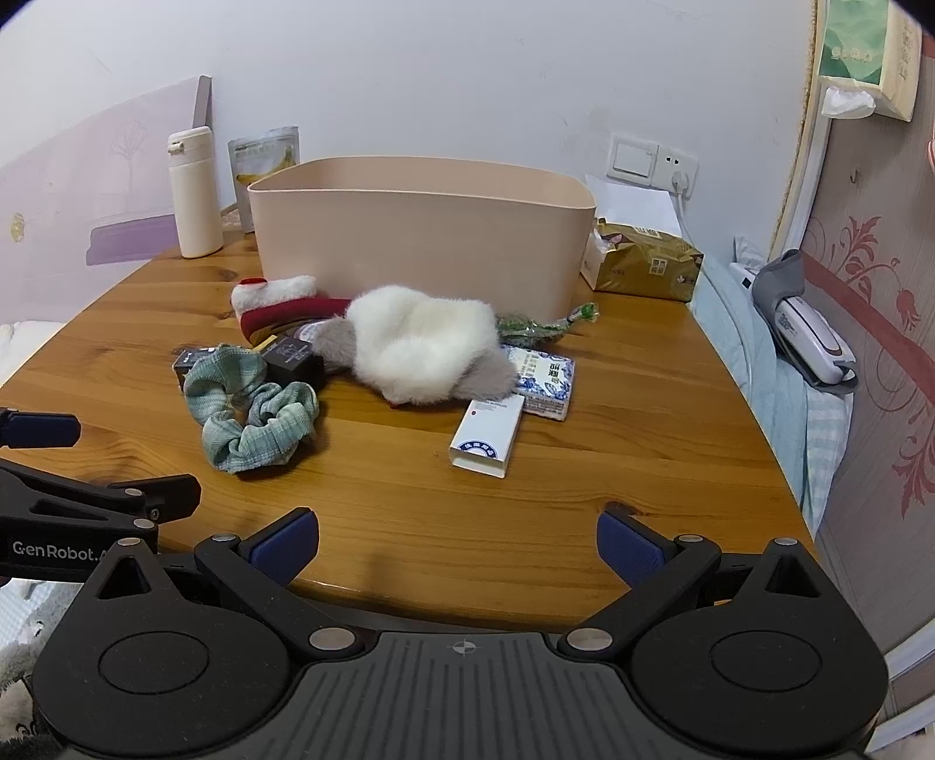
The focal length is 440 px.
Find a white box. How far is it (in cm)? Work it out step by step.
Pixel: (488, 436)
Endpoints: (460, 423), (513, 437)
Apparent size = √((513 − 460)² + (437 − 423)²) = 55 px
Physical size ≈ 3.1 cm
Distance from the camera = focal length × physical size / apparent size = 440 × 3.1 / 55 = 24.8 cm
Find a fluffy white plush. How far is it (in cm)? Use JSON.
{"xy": [424, 345], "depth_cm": 26.5}
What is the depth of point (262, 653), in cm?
5.0
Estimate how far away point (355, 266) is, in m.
0.32
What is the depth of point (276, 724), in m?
0.04
